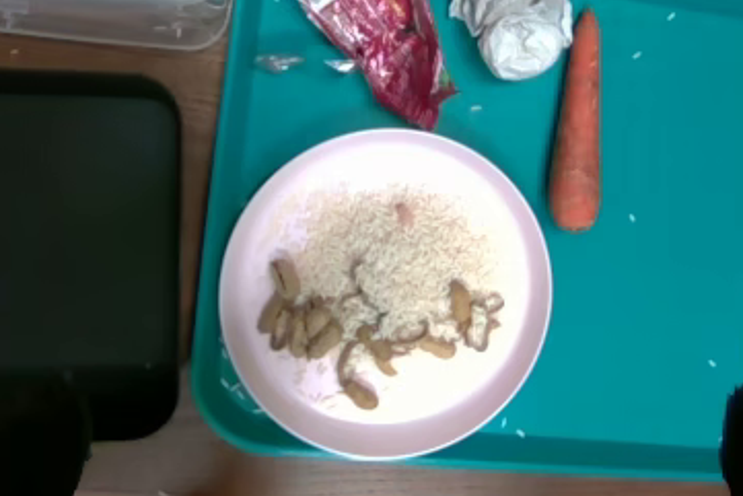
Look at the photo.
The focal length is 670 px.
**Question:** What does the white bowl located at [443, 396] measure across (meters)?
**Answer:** 0.186 m.

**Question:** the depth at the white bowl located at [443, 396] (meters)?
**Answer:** 0.391 m.

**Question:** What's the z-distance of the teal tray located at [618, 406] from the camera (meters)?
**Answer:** 0.415 m.

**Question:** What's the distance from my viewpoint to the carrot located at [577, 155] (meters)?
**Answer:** 0.383 m.

